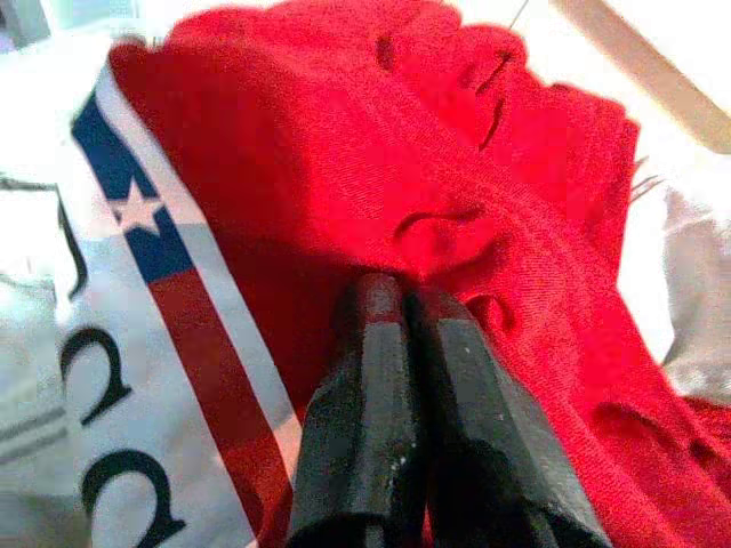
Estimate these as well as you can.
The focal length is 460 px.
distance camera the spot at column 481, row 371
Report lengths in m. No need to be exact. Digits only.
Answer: 0.06
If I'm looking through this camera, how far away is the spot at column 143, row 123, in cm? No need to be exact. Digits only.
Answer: 10
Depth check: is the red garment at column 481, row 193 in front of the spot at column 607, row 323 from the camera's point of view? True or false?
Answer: True.
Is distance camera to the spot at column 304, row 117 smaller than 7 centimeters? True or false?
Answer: False.
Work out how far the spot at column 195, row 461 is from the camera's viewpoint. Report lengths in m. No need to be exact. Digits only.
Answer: 0.08
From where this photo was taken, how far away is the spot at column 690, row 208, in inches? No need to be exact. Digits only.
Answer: 7
